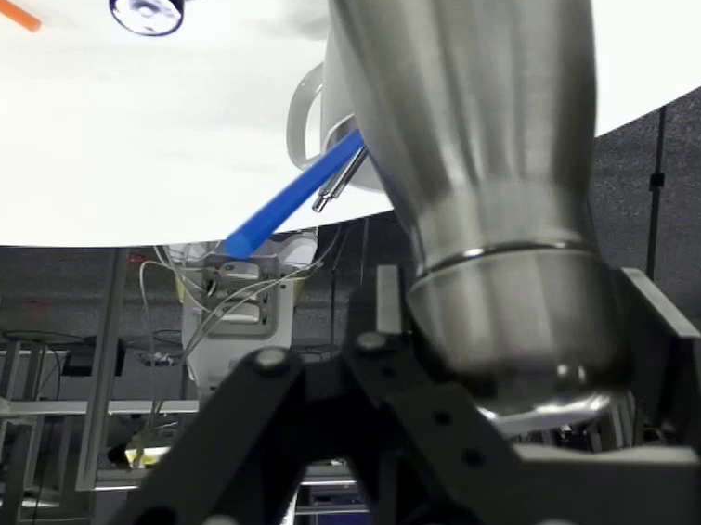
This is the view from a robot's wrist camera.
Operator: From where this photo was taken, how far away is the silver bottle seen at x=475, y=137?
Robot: Around 14.3 cm.
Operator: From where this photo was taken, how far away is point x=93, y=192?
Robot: Around 63.3 cm.
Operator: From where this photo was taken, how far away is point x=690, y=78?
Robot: Around 46.3 cm.
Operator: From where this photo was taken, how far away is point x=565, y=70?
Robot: Around 14.7 cm.
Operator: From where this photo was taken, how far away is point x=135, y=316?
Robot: Around 397.3 cm.
